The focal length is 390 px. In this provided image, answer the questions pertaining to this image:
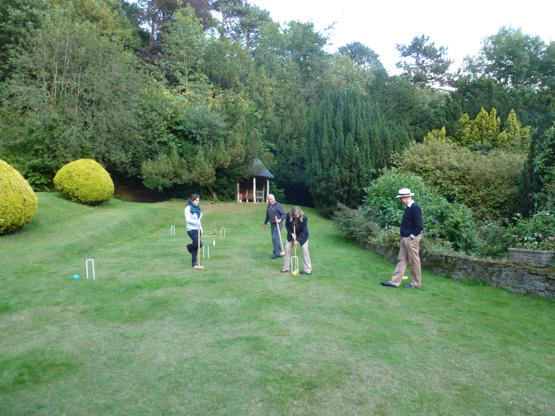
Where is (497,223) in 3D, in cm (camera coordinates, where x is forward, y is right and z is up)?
(1110, 628, -45)

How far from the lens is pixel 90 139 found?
904 inches

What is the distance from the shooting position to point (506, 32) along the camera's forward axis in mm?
38594

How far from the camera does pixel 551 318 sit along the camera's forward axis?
6.21 meters

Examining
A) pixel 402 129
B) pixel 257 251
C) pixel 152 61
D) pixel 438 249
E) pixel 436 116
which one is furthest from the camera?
pixel 152 61

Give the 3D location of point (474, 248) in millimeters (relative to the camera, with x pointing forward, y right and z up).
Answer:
(10430, 5286, -1101)

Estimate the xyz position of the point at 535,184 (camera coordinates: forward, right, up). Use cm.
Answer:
(1452, 965, 88)

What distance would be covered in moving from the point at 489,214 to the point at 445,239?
7318 millimetres

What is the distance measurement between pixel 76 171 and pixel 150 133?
7256 millimetres

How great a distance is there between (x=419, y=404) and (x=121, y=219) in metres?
15.7

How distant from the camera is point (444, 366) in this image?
4.60 metres

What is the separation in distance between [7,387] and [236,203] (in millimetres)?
22982

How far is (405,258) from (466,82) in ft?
94.3

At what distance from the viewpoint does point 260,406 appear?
12.3ft

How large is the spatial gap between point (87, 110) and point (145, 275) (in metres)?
18.0

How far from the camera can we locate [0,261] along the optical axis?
1012 cm

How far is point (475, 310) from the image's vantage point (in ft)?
22.0

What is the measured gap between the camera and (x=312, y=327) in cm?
584

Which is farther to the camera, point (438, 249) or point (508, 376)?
point (438, 249)

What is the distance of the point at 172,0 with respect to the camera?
1492 inches

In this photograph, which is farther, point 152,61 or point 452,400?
point 152,61

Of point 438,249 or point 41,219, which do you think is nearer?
point 438,249

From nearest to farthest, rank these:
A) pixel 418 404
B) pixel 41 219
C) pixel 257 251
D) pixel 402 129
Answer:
pixel 418 404 < pixel 257 251 < pixel 41 219 < pixel 402 129
